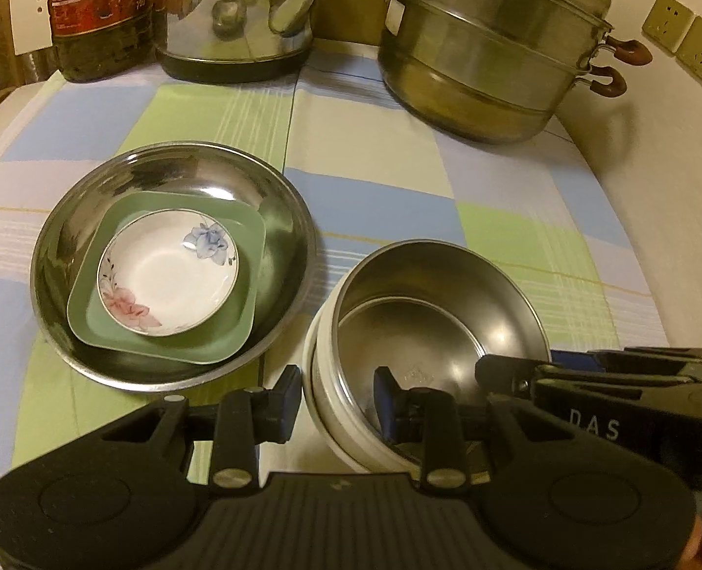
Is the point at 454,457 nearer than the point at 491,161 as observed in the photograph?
Yes

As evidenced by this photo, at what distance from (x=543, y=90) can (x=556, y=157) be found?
15.5cm

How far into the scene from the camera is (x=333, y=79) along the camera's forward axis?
434 millimetres

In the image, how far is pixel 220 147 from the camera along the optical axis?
282 mm

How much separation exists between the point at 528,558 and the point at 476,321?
161mm

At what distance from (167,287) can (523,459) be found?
24.3cm

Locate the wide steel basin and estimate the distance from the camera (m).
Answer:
(279, 211), 0.268 m

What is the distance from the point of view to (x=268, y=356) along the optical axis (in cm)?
23.2

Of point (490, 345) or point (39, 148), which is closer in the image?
point (490, 345)

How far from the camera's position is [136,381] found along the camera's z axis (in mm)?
176

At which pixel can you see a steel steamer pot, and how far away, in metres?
(490, 58), 0.311 metres

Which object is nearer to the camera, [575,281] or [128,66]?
[575,281]

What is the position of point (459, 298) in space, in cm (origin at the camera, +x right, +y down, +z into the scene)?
(5.9, 0.7, 19.1)

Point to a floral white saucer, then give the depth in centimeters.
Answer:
[167,279], 24.0 centimeters

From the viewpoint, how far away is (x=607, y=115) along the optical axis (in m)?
0.439

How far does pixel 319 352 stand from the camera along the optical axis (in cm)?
13.7

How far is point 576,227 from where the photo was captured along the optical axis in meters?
0.383

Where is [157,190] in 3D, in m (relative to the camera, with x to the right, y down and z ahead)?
(-0.163, -0.081, 0.270)

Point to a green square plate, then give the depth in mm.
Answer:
(167, 339), 216 mm

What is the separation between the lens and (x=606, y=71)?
34.9 cm

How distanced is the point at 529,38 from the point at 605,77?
8.69 inches
